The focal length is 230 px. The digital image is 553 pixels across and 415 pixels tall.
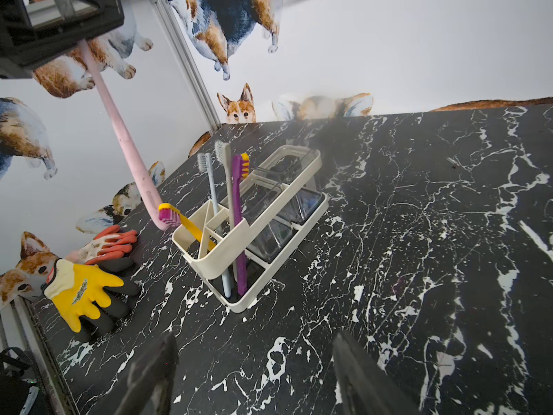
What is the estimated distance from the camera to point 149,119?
0.660 metres

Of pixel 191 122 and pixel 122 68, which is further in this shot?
pixel 191 122

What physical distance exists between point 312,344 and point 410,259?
0.154 metres

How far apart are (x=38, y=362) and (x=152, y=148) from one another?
527 mm

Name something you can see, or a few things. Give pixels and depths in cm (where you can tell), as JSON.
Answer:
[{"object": "toothbrush holder", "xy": [217, 260], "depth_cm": 25.3}, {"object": "yellow glove", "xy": [83, 291], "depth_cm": 38.9}, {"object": "bench", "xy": [436, 252], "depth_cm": 30.2}, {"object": "yellow toothbrush", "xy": [190, 226], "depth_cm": 25.9}, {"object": "orange glove", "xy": [111, 245], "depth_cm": 47.6}, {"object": "pale blue toothbrush", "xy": [211, 187]}]

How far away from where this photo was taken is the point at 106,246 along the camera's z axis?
47.6 centimetres

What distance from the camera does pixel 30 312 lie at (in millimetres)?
453

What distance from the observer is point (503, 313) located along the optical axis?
243 millimetres

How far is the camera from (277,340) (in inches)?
10.89

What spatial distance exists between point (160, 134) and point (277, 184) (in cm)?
54.9

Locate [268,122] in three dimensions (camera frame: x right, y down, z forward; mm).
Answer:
(-29, -243, 722)

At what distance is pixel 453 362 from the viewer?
227 millimetres

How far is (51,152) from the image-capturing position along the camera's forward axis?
491 millimetres

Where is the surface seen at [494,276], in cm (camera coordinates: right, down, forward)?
(22.8, 6.8, 26.7)

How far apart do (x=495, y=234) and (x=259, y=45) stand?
636 millimetres

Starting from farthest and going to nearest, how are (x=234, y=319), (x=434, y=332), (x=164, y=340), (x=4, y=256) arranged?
(x=4, y=256), (x=234, y=319), (x=434, y=332), (x=164, y=340)

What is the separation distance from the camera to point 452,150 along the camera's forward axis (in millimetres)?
415

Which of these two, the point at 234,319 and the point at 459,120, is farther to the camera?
the point at 459,120
